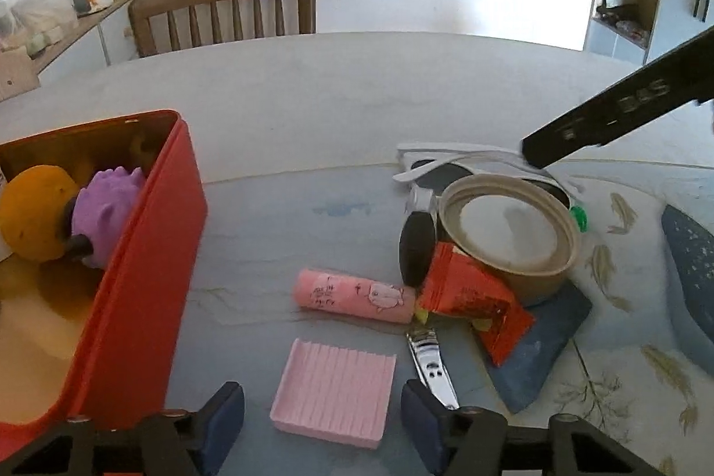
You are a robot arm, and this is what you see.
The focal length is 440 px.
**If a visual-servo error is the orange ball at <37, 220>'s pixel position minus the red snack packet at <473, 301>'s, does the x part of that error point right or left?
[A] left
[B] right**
[A]

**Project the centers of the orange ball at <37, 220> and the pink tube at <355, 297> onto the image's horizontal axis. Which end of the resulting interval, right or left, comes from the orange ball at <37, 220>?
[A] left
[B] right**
[A]

